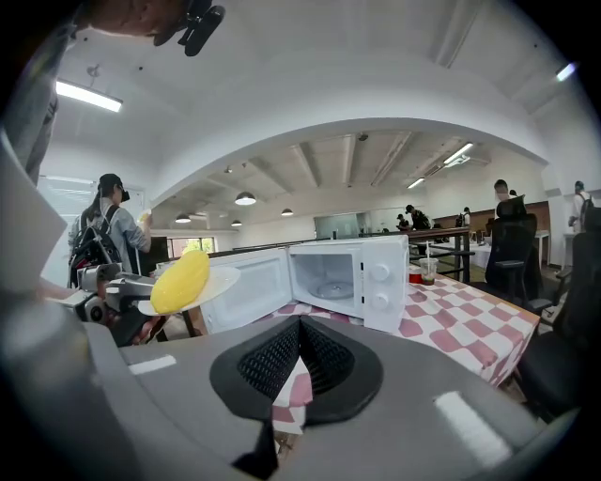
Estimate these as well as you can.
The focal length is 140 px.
- What depth would a depth sensor at the camera report for the spot at pixel (287,177)?
- It's roughly 4.59 meters from the lens.
- The spot at pixel (347,151) is how far from the camera?
- About 3.50 meters from the camera.
- Estimate the real-world distance between the spot at pixel (361,228) and the spot at pixel (238,313).
- approx 5.30 meters
- hey which is further back, the spot at pixel (238,313) or the spot at pixel (361,228)
- The spot at pixel (361,228), by depth.
- How distant is the spot at pixel (287,177) from the spot at pixel (392,193)?
- It's about 4.02 meters.
- Let me know the depth of the spot at pixel (366,222).
- Depth: 5.02 meters.
